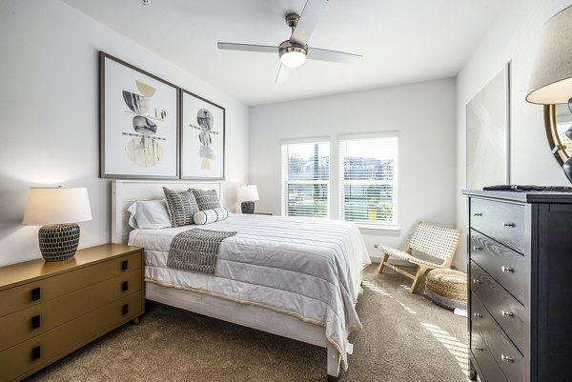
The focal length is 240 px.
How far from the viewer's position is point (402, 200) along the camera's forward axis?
3660 mm

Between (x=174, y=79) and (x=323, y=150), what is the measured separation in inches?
98.5

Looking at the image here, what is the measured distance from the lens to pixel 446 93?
3.40 metres

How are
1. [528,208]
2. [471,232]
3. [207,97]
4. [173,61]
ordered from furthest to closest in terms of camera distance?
[207,97] → [173,61] → [471,232] → [528,208]

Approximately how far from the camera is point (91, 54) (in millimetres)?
2230

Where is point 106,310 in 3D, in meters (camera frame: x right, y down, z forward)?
(-1.42, 0.94, 1.87)

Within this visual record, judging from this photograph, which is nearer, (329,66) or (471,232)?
(471,232)

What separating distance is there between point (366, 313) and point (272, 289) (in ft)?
3.86

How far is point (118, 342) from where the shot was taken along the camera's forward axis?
1860 millimetres

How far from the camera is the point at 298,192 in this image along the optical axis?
4.45 metres

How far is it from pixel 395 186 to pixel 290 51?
2.68 meters

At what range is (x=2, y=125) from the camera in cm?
171

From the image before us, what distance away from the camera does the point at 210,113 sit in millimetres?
3688

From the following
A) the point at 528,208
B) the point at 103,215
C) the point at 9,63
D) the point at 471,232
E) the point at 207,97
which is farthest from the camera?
the point at 207,97

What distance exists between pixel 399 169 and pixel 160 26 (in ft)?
11.5

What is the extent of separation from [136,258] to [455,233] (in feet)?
11.6

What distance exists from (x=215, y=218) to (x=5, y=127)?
72.3 inches

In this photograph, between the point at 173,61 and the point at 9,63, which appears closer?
the point at 9,63

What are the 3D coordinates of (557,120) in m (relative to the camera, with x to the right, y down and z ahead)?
(1.58, -0.41, 1.38)

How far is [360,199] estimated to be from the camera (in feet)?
13.0

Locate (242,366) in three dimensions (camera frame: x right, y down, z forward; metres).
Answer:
(-0.30, 1.20, 1.62)

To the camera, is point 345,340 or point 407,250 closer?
point 345,340

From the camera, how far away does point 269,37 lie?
247 cm
